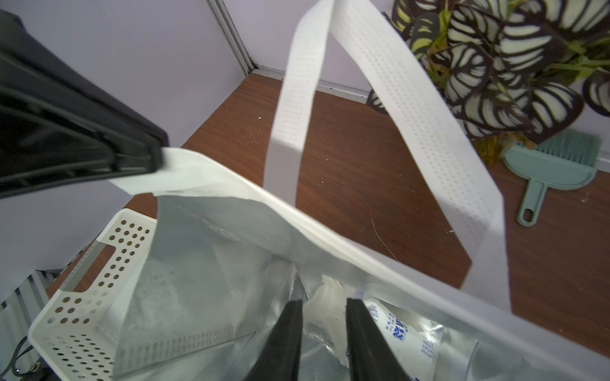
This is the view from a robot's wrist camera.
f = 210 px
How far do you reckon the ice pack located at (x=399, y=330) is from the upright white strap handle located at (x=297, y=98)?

roughly 27.6 centimeters

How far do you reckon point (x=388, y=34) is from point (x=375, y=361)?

roughly 14.8 centimeters

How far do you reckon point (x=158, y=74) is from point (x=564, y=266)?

roughly 84.2 centimeters

